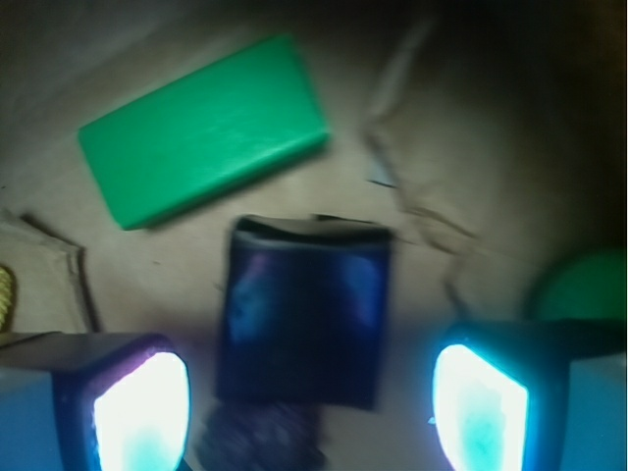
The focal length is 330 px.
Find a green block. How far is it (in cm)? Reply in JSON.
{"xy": [242, 117], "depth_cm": 8.0}
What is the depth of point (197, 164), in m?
0.080
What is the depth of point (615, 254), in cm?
9.1
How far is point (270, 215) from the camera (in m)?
0.095
